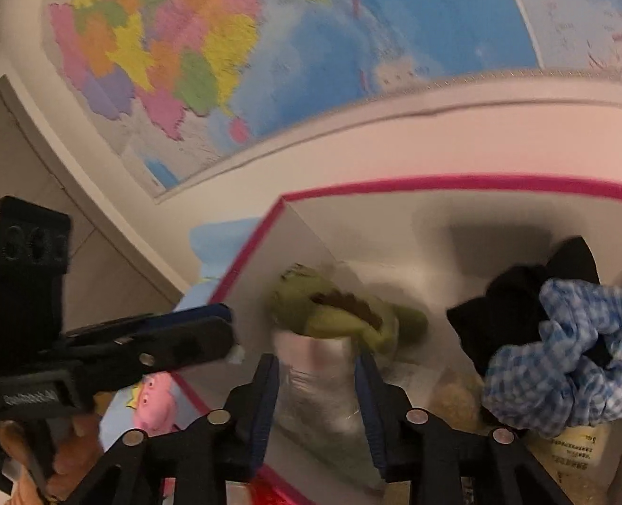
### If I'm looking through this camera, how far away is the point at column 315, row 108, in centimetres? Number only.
21.5

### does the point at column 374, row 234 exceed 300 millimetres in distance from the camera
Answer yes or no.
no

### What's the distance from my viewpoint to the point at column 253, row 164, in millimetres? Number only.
325

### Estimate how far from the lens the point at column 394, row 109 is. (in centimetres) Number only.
17.7

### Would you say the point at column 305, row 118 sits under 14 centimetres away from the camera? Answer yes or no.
no

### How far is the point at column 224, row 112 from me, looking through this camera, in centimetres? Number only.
27.4

